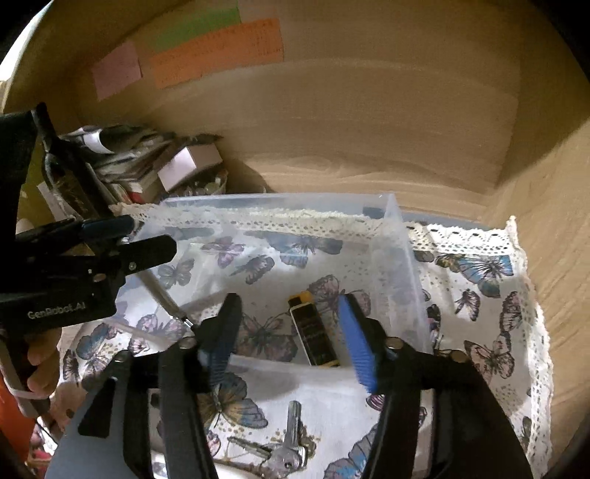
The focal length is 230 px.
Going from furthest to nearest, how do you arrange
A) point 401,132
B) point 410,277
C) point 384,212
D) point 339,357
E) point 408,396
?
point 401,132 → point 384,212 → point 339,357 → point 410,277 → point 408,396

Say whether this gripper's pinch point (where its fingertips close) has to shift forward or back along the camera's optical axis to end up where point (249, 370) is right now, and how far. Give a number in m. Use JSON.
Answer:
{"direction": "forward", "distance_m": 0.041}

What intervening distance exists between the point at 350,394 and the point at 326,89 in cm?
31.5

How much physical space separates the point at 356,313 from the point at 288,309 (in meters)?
0.117

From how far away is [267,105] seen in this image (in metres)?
0.256

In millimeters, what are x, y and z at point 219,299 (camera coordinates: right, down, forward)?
(-72, 56, 223)

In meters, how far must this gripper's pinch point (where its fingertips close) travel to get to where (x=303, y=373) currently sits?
0.078

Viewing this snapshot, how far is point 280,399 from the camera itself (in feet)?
0.498

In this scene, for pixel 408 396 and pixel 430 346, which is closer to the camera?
pixel 408 396

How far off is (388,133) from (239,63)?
210 mm

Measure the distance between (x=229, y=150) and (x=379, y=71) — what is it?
24.0cm

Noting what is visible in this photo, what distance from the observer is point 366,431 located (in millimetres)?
124

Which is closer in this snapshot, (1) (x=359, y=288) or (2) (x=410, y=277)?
(2) (x=410, y=277)

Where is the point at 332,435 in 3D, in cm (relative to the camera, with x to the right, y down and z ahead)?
(3.3, 14.6, 12.6)

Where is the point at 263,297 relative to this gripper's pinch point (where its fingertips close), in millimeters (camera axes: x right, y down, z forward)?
(-27, 16, 92)

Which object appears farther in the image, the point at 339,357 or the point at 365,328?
the point at 339,357

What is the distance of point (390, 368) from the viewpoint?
66 mm

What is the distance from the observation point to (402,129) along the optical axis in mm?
233

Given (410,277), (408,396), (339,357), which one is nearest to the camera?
(408,396)

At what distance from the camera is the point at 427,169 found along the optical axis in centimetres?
25.9

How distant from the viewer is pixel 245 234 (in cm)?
28.6

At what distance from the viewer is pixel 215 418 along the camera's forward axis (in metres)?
0.140

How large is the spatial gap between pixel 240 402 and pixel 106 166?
0.346 meters

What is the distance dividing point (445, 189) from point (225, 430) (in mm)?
385

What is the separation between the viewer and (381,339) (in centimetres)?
7.9

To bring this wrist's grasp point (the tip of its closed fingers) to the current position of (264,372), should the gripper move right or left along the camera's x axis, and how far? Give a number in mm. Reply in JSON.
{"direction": "left", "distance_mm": 22}

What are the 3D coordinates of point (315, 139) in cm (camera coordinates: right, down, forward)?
(3.4, -13.8, 27.8)
